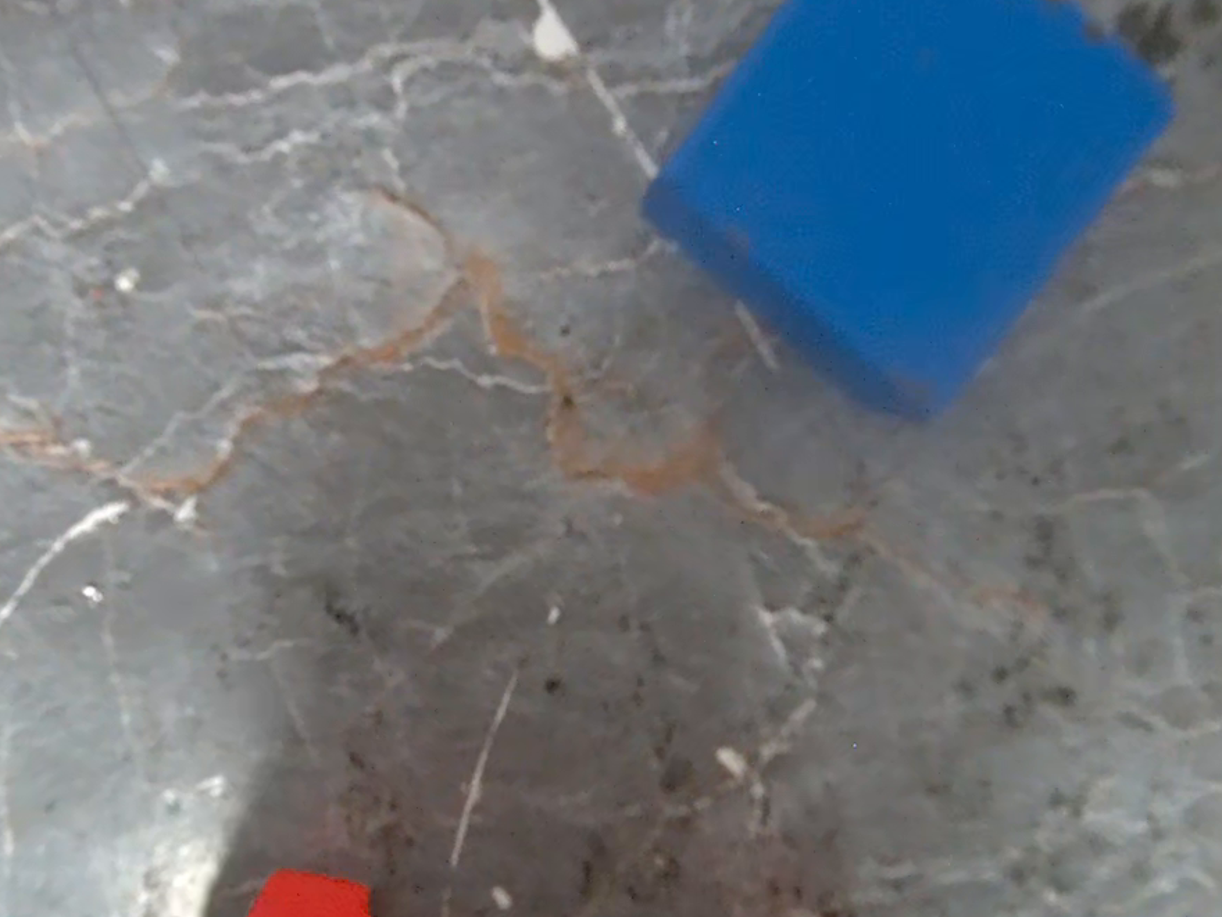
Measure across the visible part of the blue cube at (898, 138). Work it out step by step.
Actual size ≈ 2.9 cm
Opposite edges: (762, 34), (1058, 261)
Size in the image = sqrt((1058 - 762)^2 + (261 - 34)^2) = 373 px
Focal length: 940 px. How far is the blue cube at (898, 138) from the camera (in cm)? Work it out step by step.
Distance = focal length * actual size / size in the image = 940 * 2.9 / 373 = 7.3 cm
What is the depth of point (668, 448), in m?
0.09
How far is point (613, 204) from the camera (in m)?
0.09
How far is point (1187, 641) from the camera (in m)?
0.09
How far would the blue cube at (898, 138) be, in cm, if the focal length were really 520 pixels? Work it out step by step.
Distance = focal length * actual size / size in the image = 520 * 2.9 / 373 = 4.0 cm
